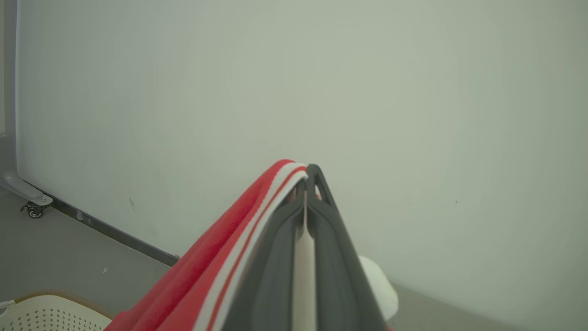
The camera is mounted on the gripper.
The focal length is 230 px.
<question>The surface at (x=353, y=164) to the surface at (x=498, y=36), how far?
1: 36.4 centimetres
2: 19.1 centimetres
3: 69.5 centimetres
4: 10.0 centimetres</question>
<answer>1: 36.4 centimetres</answer>
<question>Estimate the distance that separates the surface at (x=64, y=63) and the surface at (x=261, y=126).
1: 60.2 centimetres
2: 498.7 centimetres
3: 121.8 centimetres
4: 246.5 centimetres</question>
<answer>1: 60.2 centimetres</answer>
<question>How much depth separates the surface at (x=408, y=66) from the surface at (x=261, y=126)?
1: 9.8 centimetres
2: 14.1 centimetres</question>
<answer>1: 9.8 centimetres</answer>
<question>Tell me if the surface at (x=64, y=63) is farther away than the surface at (x=419, y=51).
1: No
2: Yes</question>
<answer>2: Yes</answer>
<question>Estimate how far from the lens the surface at (x=498, y=36) is.
1: 135.5 centimetres
2: 74.6 centimetres
3: 41.1 centimetres</question>
<answer>3: 41.1 centimetres</answer>
<question>86 centimetres: is the surface at (x=333, y=29) farther than that from the camera?
1: Yes
2: No</question>
<answer>2: No</answer>
<question>What depth would a depth sensor at the camera report for the surface at (x=353, y=164)?
1: 53.2 centimetres
2: 31.0 centimetres
3: 10.5 centimetres
4: 18.0 centimetres</question>
<answer>1: 53.2 centimetres</answer>
<question>Please determine how far apart the surface at (x=408, y=66) and the surface at (x=333, y=29) are.
1: 28.6 centimetres
2: 10.2 centimetres
3: 47.8 centimetres
4: 17.1 centimetres</question>
<answer>4: 17.1 centimetres</answer>
